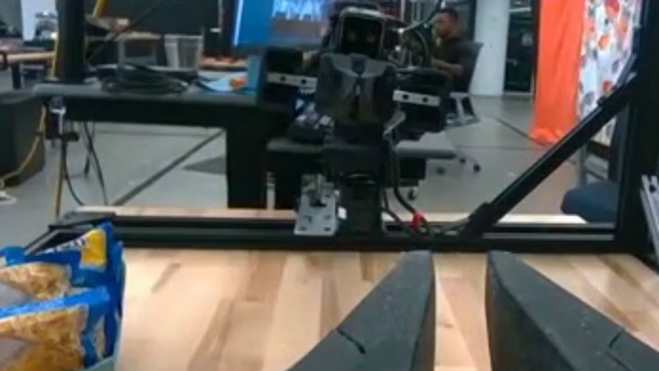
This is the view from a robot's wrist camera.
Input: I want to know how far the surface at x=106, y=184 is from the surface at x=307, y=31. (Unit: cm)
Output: Looks like 314.6 cm.
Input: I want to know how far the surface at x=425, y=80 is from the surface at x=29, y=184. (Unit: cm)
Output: Looks like 437.1 cm.
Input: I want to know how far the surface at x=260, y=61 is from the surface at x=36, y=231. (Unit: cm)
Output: Looks like 279.8 cm.
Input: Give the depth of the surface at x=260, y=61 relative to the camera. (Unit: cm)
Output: Looks like 114.5 cm.
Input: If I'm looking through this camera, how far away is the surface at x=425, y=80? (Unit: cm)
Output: It's about 60.5 cm away.
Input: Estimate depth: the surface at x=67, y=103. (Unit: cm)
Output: Estimated at 118.6 cm.
